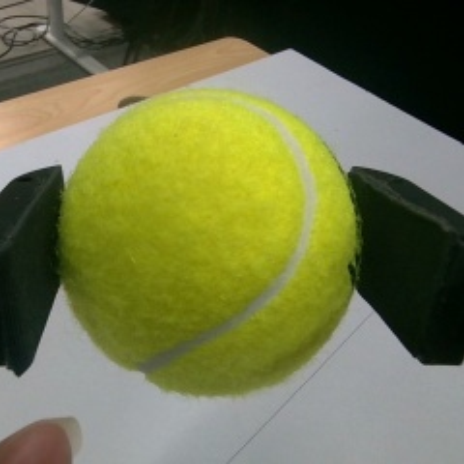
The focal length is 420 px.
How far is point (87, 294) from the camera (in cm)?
9.0
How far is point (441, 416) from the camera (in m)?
0.251
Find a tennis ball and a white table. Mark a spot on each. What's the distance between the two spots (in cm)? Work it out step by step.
Tennis ball: pixel (207, 240), depth ≈ 7.8 cm
White table: pixel (389, 406), depth ≈ 25.0 cm
Gap in the image plane ≈ 16.1 cm
Depth gap = 25.0 − 7.8 = 17.2 cm
Straight-line distance = √(gap in the image plane² + depth gap²) = √(16.1² + 17.2²) = 23.6 cm
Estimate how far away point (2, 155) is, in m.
0.361
